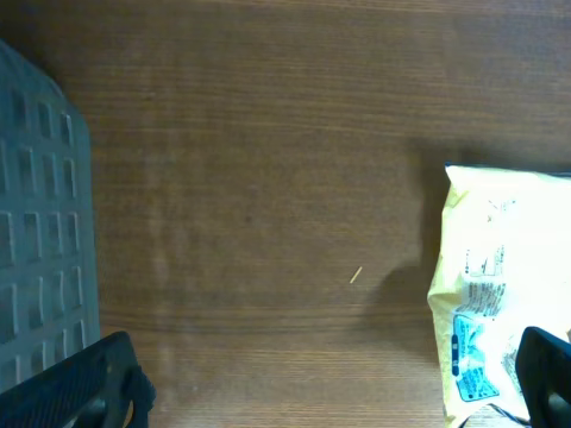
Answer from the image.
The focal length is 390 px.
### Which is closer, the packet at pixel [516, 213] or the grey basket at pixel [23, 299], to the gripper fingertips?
The nearer one: the grey basket.

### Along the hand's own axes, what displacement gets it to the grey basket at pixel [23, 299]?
Go 0.174 m to the left, 0.066 m down and 0.102 m forward.

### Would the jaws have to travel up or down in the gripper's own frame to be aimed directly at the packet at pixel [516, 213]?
For pointing at the packet at pixel [516, 213], the required vertical shift in the tool frame is down.

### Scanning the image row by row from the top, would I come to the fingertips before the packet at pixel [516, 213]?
No.

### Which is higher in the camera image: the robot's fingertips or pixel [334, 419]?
The robot's fingertips are higher in the camera image.

